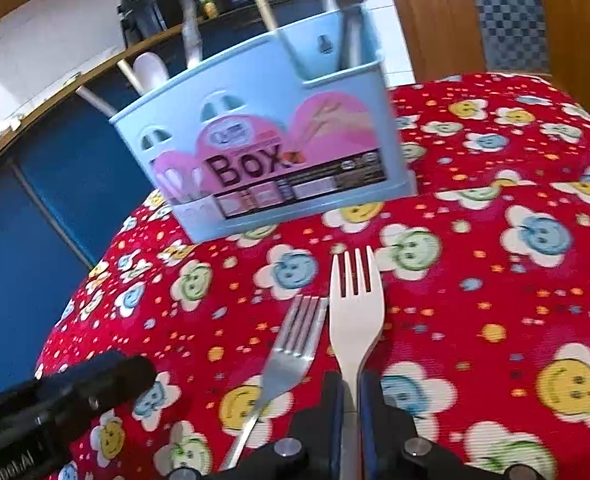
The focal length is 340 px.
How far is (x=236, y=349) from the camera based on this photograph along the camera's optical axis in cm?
18.1

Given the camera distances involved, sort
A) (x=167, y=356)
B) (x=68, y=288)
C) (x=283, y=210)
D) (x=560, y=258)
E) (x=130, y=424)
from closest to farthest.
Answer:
(x=560, y=258)
(x=130, y=424)
(x=167, y=356)
(x=283, y=210)
(x=68, y=288)

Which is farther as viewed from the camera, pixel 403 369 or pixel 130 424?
pixel 130 424

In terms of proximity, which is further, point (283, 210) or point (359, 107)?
point (283, 210)

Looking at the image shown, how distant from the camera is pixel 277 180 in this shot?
0.738 ft

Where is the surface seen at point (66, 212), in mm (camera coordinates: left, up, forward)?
(448, 72, 560)

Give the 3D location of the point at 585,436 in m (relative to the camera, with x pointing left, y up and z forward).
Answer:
(-0.101, -0.066, 0.072)

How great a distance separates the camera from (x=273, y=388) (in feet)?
0.503

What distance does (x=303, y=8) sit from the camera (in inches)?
42.49

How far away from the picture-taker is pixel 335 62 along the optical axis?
219 millimetres

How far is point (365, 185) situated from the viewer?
0.218 meters

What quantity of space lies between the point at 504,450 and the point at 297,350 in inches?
4.20

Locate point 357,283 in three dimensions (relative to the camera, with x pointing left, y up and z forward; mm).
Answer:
(-30, -21, 162)

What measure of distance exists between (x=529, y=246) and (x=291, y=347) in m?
0.134

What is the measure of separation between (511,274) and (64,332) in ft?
1.264

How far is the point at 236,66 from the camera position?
0.177 m

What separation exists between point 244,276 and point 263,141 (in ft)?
0.278

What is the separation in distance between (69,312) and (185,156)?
242 mm

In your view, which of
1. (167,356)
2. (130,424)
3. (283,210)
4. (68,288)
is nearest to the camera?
(130,424)

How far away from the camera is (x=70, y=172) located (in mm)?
559

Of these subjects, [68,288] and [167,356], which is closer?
[167,356]

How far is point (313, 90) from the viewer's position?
18.2 cm

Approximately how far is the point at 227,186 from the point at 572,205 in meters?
0.220
